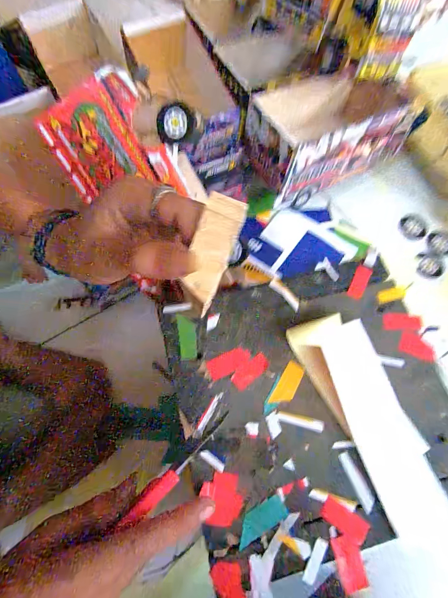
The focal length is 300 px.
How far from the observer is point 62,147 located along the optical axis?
0.379 meters

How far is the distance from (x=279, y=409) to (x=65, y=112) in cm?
42.0

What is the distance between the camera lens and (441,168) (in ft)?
1.993

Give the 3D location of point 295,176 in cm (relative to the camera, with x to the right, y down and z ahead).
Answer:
(11.9, -20.4, 50.2)

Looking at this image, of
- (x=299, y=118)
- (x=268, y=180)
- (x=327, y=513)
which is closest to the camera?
(x=327, y=513)

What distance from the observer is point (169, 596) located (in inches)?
15.81

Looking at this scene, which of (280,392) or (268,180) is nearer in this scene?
(280,392)

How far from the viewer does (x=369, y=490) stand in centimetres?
27.7

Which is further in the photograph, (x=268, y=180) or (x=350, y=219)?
(x=350, y=219)

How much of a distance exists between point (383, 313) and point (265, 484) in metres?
0.222

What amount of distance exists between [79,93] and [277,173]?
30.2 centimetres

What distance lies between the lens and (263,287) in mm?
353

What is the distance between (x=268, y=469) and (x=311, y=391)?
0.283 ft

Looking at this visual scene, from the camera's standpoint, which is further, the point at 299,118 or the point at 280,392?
the point at 299,118

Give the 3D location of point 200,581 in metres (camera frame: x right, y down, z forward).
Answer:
(-0.032, 0.397, 0.411)

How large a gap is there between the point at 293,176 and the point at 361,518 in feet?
1.518

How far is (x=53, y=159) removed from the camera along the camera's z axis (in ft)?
1.261

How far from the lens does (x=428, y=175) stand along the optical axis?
61.4 cm

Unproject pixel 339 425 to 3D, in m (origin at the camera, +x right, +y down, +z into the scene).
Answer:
(0.115, 0.125, 0.295)

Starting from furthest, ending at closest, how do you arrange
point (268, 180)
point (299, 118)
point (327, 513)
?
point (299, 118), point (268, 180), point (327, 513)

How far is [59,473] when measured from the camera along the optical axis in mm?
266

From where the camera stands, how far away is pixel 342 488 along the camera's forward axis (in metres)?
0.277

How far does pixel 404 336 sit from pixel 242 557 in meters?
0.272
